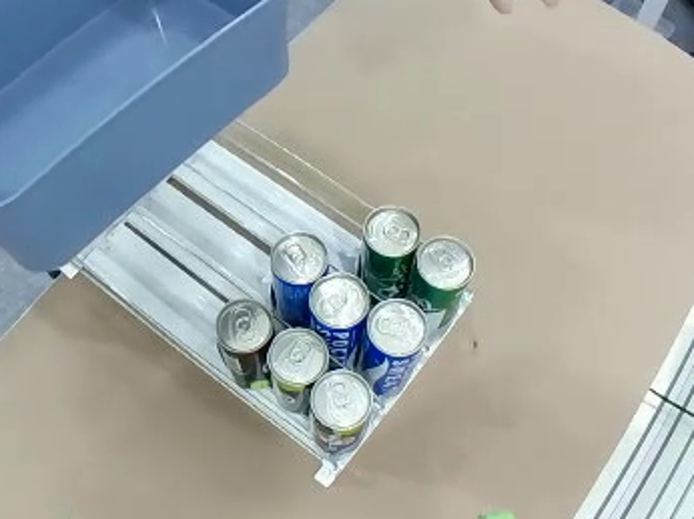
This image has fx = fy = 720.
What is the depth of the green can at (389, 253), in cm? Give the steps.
True span ~ 4.7 cm
Opposite edges: (361, 250), (413, 256)
Span in pixels = sqrt((413 - 361)**2 + (256 - 250)**2) = 52 px
Depth = focal length * true span / span in pixels = 720 * 4.7 / 52 = 65.1 cm
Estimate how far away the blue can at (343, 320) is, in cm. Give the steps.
True span ~ 4.5 cm
Opposite edges: (311, 320), (366, 320)
Span in pixels = 366 - 311 = 55 px
Depth = focal length * true span / span in pixels = 720 * 4.5 / 55 = 58.9 cm
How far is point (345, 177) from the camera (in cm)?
81.4
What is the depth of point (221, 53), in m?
0.492
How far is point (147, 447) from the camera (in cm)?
70.9
